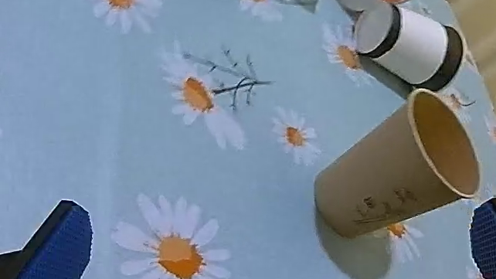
the tan cup longest dimension (centimeters): 10.3
lens-to-tan cup distance (centimeters): 23.7
